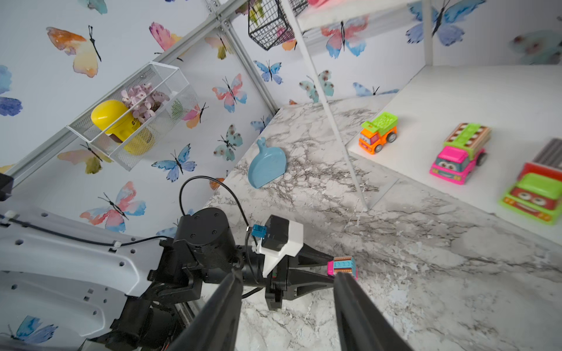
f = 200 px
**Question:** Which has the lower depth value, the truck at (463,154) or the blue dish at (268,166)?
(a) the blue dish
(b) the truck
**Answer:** b

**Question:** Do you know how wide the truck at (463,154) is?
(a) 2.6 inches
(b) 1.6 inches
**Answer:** b

